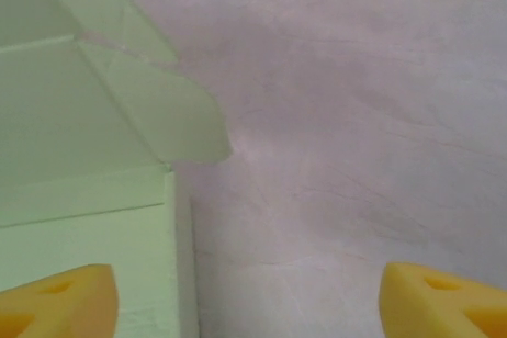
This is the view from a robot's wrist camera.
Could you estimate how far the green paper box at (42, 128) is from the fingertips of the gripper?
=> 11.3 centimetres
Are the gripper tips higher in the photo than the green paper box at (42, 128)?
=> no
